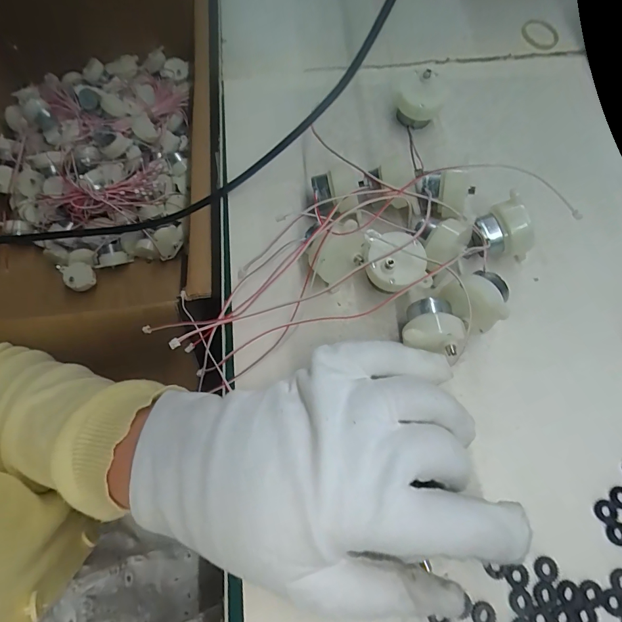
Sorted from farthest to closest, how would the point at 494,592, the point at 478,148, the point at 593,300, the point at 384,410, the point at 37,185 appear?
the point at 37,185 > the point at 478,148 > the point at 593,300 > the point at 494,592 > the point at 384,410

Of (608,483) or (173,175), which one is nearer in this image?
(608,483)

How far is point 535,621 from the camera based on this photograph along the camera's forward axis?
0.623ft

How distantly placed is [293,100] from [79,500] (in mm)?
318

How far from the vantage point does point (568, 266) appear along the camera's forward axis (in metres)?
0.248

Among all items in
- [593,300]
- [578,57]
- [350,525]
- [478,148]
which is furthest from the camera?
[578,57]

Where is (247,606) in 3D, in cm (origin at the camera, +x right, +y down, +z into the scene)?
(-2.9, 13.2, 18.2)

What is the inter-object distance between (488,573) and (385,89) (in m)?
0.306

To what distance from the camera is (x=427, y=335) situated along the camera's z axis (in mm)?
199

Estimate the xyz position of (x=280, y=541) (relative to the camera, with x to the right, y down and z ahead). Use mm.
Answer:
(-12, 85, 150)

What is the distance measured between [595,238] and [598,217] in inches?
0.66

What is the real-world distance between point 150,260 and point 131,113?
0.185 meters

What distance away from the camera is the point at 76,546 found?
23.5 cm

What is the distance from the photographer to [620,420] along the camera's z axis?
0.724 feet

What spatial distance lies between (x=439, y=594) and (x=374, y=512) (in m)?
0.050

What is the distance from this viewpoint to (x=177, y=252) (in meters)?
0.470

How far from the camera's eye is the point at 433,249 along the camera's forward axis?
0.219 m

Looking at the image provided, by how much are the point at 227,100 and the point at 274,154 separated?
0.336 feet

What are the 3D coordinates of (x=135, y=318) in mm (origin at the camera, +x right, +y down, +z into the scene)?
(-135, 5, 296)

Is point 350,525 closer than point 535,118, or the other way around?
point 350,525

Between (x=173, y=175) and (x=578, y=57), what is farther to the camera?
(x=173, y=175)

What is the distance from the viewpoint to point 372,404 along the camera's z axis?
0.174 metres

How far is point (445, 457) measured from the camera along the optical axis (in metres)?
0.167
